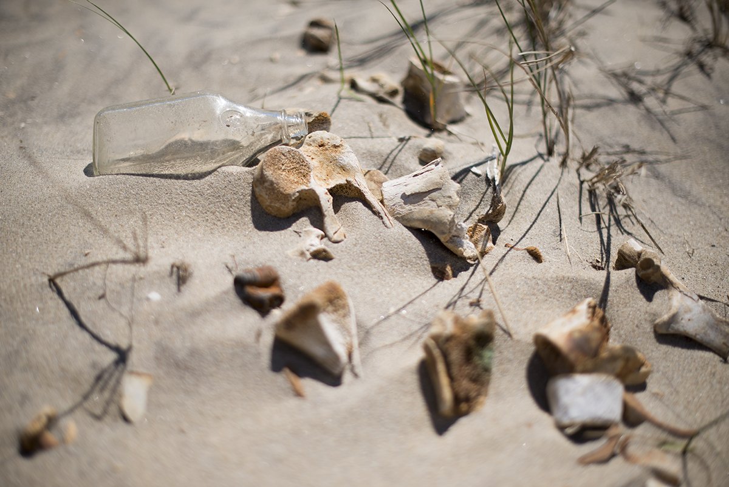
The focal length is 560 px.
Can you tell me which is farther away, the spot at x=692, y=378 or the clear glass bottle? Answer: clear glass bottle
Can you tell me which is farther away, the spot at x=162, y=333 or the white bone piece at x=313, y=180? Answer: white bone piece at x=313, y=180
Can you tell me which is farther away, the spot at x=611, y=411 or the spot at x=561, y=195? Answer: spot at x=561, y=195
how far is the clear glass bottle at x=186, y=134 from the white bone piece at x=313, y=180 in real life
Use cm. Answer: 12
